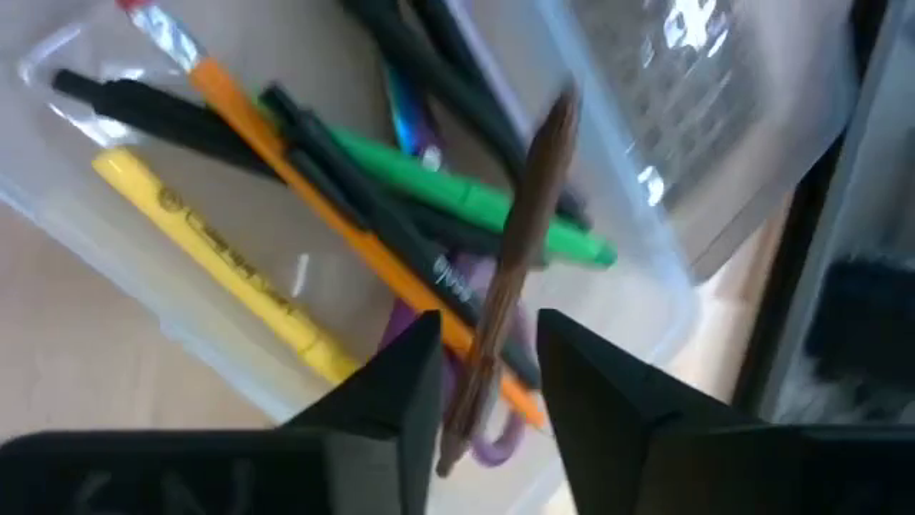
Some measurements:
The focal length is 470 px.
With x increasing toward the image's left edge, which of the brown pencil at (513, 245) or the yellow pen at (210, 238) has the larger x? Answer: the yellow pen
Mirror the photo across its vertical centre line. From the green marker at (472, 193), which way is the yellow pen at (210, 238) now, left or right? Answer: right
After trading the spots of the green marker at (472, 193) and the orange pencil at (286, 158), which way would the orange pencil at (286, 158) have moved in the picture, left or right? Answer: right
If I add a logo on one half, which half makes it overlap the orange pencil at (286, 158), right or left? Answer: left
